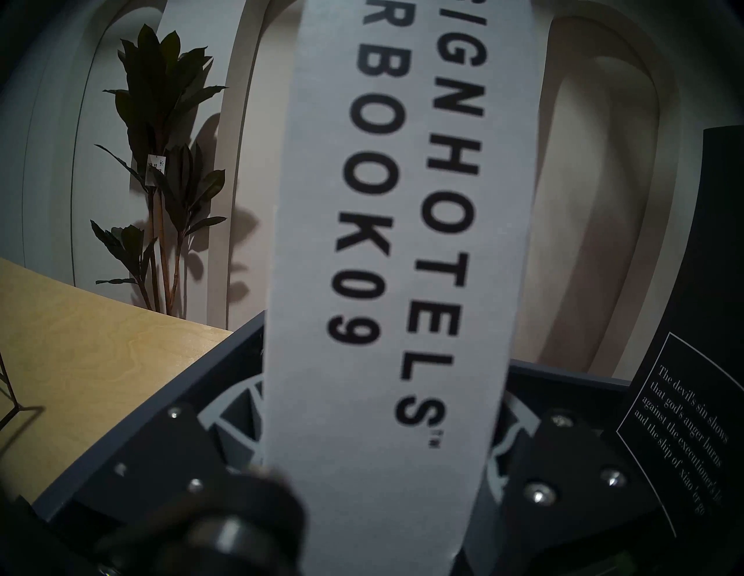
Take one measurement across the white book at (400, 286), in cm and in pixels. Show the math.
True size ~ 4.8 cm
Opposite edges: (272, 273), (518, 298)
Size in the image = sqrt((518 - 272)**2 + (298 - 273)**2) = 247 px
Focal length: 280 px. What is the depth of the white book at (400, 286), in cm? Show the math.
Distance from the camera = focal length * true size / size in the image = 280 * 4.8 / 247 = 5.4 cm
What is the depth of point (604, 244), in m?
1.273
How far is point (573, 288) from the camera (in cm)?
134.8
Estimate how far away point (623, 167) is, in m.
1.162
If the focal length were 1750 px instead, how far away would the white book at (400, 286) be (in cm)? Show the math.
Distance from the camera = focal length * true size / size in the image = 1750 * 4.8 / 247 = 34.0 cm
